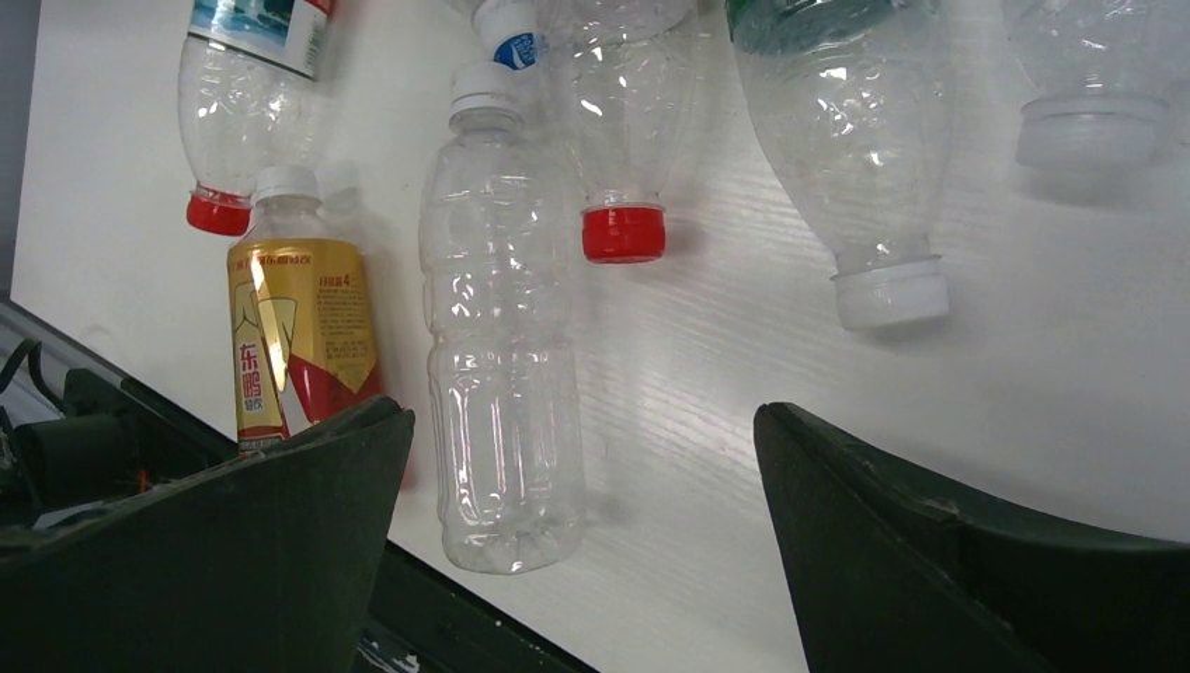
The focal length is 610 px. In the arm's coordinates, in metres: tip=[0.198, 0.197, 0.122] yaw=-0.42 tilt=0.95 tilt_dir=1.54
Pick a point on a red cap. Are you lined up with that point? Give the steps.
Red cap: pixel (622, 230)
Going straight down, the gripper lands at: (716, 372)
Gap right in the image ≈ -0.024 m
Gap up in the image ≈ 0.055 m
Image right, in the arm's axes = (cos(yaw), sin(yaw)) = (cos(-0.42), sin(-0.42)) = (0.913, -0.408)
Image up, in the arm's axes = (-sin(yaw), cos(yaw)) = (0.408, 0.913)
Move = gap right · image right + gap up · image up = -0.024 · (0.913, -0.408) + 0.055 · (0.408, 0.913) = (0.001, 0.060) m
Goal = tip + move = (0.198, 0.197) + (0.001, 0.060) = (0.199, 0.257) m
Length of the move = √(0.001² + 0.060²) = 0.060 m
Lined up (within 0.02 m)? 0.060 ≥ 0.02, so no
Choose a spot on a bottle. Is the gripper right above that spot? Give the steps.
Bottle: pixel (497, 293)
Going straight down, the gripper lands at: (716, 372)
Gap right in the image ≈ -0.075 m
Gap up in the image ≈ 0.032 m
Image right, in the arm's axes = (cos(yaw), sin(yaw)) = (cos(-0.42), sin(-0.42)) = (0.913, -0.408)
Image up, in the arm's axes = (-sin(yaw), cos(yaw)) = (0.408, 0.913)
Move = gap right · image right + gap up · image up = -0.075 · (0.913, -0.408) + 0.032 · (0.408, 0.913) = (-0.055, 0.060) m
Goal = tip + move = (0.198, 0.197) + (-0.055, 0.060) = (0.143, 0.257) m
Length of the move = √((-0.055)² + 0.060²) = 0.081 m
Lined up (within 0.02 m)? 0.081 ≥ 0.02, so no
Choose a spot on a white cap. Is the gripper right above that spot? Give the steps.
White cap: pixel (890, 295)
Going straight down, the gripper lands at: (716, 372)
Gap right in the image ≈ 0.067 m
Gap up in the image ≈ 0.030 m
Image right, in the arm's axes = (cos(yaw), sin(yaw)) = (cos(-0.42), sin(-0.42)) = (0.913, -0.408)
Image up, in the arm's axes = (-sin(yaw), cos(yaw)) = (0.408, 0.913)
Move = gap right · image right + gap up · image up = 0.067 · (0.913, -0.408) + 0.030 · (0.408, 0.913) = (0.073, 0.000) m
Goal = tip + move = (0.198, 0.197) + (0.073, 0.000) = (0.271, 0.197) m
Length of the move = √(0.073² + 0.000²) = 0.073 m
Lined up (within 0.02 m)? 0.073 ≥ 0.02, so no
